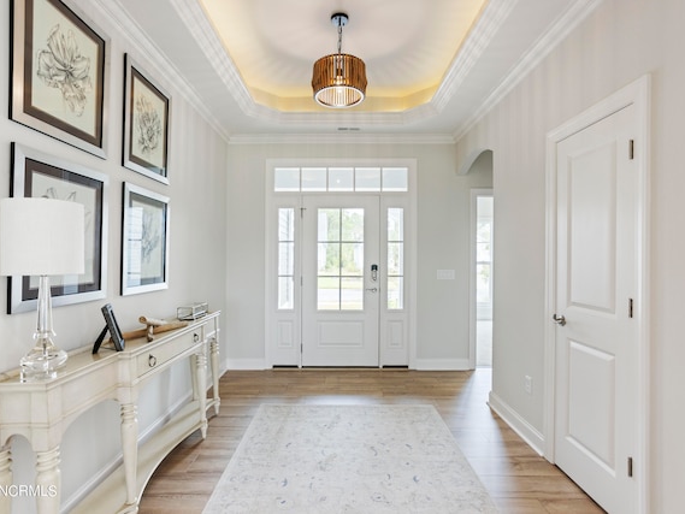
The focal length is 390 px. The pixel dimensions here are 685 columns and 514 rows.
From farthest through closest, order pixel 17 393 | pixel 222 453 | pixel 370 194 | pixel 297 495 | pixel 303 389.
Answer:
pixel 370 194 > pixel 303 389 > pixel 222 453 > pixel 297 495 > pixel 17 393

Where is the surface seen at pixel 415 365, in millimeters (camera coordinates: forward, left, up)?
(4614, -873, -1289)

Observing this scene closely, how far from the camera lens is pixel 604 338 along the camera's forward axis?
2.06m

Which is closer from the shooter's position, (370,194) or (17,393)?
(17,393)

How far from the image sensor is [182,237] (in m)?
3.31

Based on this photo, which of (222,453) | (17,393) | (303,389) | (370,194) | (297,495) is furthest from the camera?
(370,194)

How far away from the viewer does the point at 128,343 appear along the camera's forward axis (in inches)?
81.7

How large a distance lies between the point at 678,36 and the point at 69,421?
2.89 meters

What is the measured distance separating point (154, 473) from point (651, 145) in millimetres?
3203

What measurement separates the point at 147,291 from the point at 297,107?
2658 mm

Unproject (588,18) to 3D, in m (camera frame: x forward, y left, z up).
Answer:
(2.19, -1.38, 1.34)

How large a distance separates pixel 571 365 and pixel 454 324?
2286mm

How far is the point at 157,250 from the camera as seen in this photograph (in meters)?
2.80

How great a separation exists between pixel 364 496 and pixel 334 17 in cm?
316

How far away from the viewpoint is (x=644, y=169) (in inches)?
69.7

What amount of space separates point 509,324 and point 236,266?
3.04 m

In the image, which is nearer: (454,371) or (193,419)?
(193,419)

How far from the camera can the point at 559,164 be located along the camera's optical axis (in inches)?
98.2

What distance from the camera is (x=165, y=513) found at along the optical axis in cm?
200

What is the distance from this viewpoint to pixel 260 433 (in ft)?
9.53

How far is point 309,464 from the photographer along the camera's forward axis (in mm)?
2489

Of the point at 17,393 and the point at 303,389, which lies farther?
the point at 303,389

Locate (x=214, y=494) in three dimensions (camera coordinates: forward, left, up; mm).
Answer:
(2164, 720, -1336)
